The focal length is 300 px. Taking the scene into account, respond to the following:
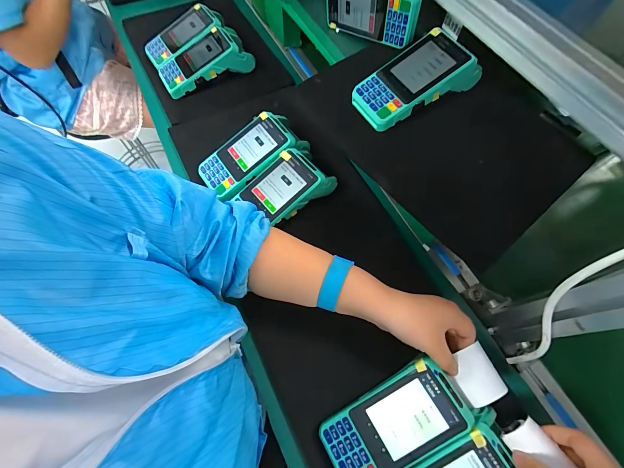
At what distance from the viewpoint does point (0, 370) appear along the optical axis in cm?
11.8

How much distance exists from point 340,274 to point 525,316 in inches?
8.29

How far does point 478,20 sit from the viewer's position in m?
0.376

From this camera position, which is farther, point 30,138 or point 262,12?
point 262,12

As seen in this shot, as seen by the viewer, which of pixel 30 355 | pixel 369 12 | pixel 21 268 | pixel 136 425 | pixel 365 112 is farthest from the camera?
pixel 369 12

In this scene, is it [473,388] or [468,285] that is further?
[468,285]

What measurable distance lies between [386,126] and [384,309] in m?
0.230

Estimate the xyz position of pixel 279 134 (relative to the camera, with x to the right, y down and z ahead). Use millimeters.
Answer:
(-51, -152, 455)

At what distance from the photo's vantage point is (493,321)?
0.377 m

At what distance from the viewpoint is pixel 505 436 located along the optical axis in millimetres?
295

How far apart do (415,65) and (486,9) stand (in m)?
0.101

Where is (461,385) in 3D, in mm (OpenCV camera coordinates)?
(162, 166, 324)

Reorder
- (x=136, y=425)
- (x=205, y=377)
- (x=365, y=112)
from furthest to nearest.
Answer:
1. (x=365, y=112)
2. (x=205, y=377)
3. (x=136, y=425)

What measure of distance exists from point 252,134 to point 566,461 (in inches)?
20.57

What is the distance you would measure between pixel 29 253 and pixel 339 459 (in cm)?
32.7

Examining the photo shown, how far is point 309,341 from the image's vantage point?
1.235 ft

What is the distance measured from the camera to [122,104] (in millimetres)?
803

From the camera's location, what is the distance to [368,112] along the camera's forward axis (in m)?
0.392

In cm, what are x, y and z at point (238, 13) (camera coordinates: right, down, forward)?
(-16.8, -50.0, 67.5)

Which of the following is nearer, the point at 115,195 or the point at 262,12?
the point at 115,195

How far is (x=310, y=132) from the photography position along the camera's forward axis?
480mm

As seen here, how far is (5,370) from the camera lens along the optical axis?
11.9 cm

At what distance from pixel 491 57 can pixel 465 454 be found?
0.458 m
